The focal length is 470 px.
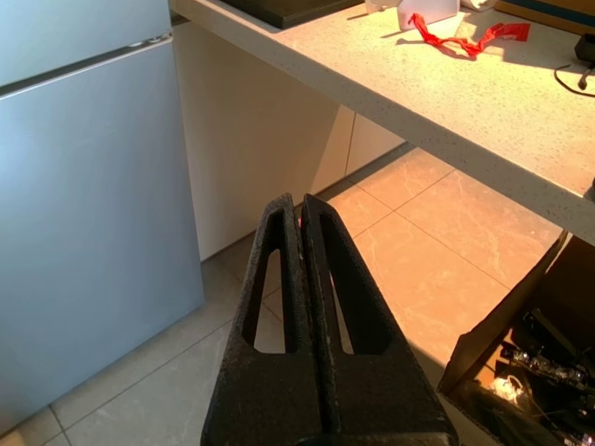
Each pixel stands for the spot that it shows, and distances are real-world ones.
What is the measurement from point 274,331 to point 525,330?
62.7 cm

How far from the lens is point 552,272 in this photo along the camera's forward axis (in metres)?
1.132

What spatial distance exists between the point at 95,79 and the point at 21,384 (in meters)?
0.688

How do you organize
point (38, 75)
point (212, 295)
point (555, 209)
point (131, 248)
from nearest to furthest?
point (555, 209) → point (38, 75) → point (131, 248) → point (212, 295)

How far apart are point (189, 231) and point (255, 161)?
0.273m

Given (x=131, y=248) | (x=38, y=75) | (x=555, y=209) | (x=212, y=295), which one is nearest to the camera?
(x=555, y=209)

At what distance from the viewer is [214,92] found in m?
1.012

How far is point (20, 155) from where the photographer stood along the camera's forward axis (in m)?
0.704

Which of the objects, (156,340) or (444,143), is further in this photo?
(156,340)

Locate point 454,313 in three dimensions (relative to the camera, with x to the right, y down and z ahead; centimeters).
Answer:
(43.0, 25.0, 134.2)

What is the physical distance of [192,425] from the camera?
3.539 feet

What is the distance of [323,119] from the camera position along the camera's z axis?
52.89 inches

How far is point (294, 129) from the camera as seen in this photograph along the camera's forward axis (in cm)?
127.2

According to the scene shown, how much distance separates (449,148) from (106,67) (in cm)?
53.6

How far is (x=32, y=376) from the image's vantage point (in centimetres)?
98.5

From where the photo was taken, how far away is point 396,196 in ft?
5.527

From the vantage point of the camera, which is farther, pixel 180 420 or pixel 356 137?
pixel 356 137

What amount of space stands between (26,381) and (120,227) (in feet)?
1.357

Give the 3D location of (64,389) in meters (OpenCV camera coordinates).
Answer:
(-0.557, 0.400, 1.083)

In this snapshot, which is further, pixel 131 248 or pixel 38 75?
pixel 131 248

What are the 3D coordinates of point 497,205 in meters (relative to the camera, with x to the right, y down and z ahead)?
(0.675, -0.058, 1.663)

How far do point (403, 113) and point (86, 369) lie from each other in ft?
3.154

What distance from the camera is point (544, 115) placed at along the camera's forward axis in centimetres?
54.0
